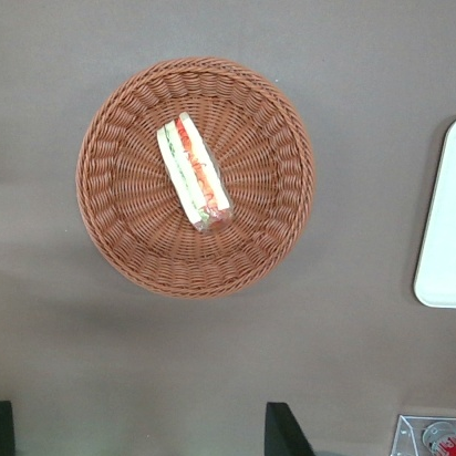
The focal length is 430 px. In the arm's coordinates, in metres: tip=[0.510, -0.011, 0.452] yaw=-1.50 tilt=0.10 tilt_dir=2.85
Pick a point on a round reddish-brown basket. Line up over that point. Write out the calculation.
Round reddish-brown basket: at (122, 221)
Where the gripper would land: (174, 228)
Offset right in the picture ≈ -0.071 m
Offset up in the picture ≈ 0.009 m
Picture right, in the arm's axes = (cos(yaw), sin(yaw)) = (cos(-1.50), sin(-1.50)) = (0.071, -0.997)
Picture up, in the arm's axes = (-sin(yaw), cos(yaw)) = (0.997, 0.071)
Move = offset right × picture right + offset up × picture up = -0.071 × (0.071, -0.997) + 0.009 × (0.997, 0.071) = (0.004, 0.071) m
New position = tip + move = (0.510, -0.011) + (0.004, 0.071) = (0.514, 0.060) m
Distance to move = √(0.004² + 0.071²) = 0.071 m
Lined up already (within 0.02 m)? 0.071 ≥ 0.02, so no
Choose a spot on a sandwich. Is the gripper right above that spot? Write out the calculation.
Sandwich: at (194, 172)
Where the gripper would land: (174, 228)
Offset right in the picture ≈ 0.026 m
Offset up in the picture ≈ 0.077 m
Picture right, in the arm's axes = (cos(yaw), sin(yaw)) = (cos(-1.50), sin(-1.50)) = (0.071, -0.997)
Picture up, in the arm's axes = (-sin(yaw), cos(yaw)) = (0.997, 0.071)
Move = offset right × picture right + offset up × picture up = 0.026 × (0.071, -0.997) + 0.077 × (0.997, 0.071) = (0.079, -0.020) m
New position = tip + move = (0.510, -0.011) + (0.079, -0.020) = (0.589, -0.031) m
Distance to move = √(0.079² + (-0.020)²) = 0.081 m
Lined up (within 0.02 m)? 0.081 ≥ 0.02, so no
